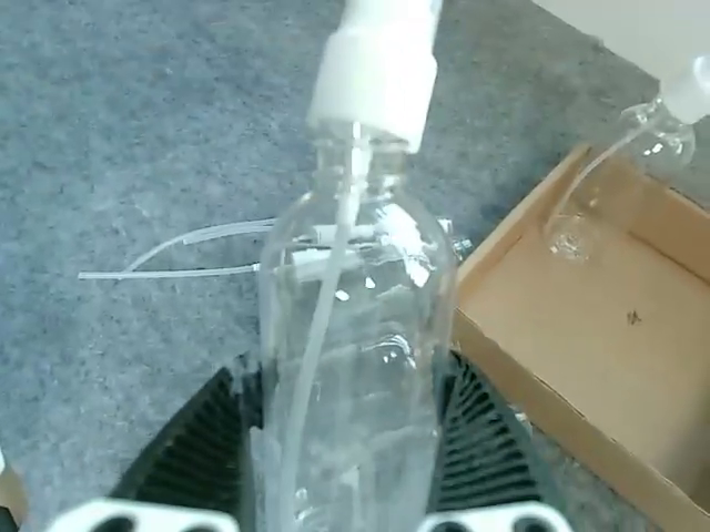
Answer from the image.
[request] Pixel (673, 234) and pixel (101, 511): which of them is farther from the lens?
[reply] Pixel (673, 234)
[request] So which is further, the cardboard box at (576, 377) or pixel (589, 16)?
[reply] Pixel (589, 16)
[request] Judge whether pixel (577, 326) lies more than 40 centimetres away from the camera. Answer yes or no.
[reply] No
[request] What is the depth value of pixel (561, 377)? Give it in centimetres. Roughly is fine. Spell it out.
[reply] Twenty-six centimetres
[request] What depth does the camera see pixel (524, 331) at? Give it in centimetres. Roughly is fine. Spell it out.
[reply] Twenty-seven centimetres
[request] Give me the depth of pixel (405, 64). Give it in centimetres. Roughly is fine. Spell it out.
[reply] Ten centimetres
[request] How distant is pixel (589, 16) from the cardboard box at (576, 377)? Give it in centimetres. Roughly is fine. Spell it out.
[reply] Thirty-three centimetres
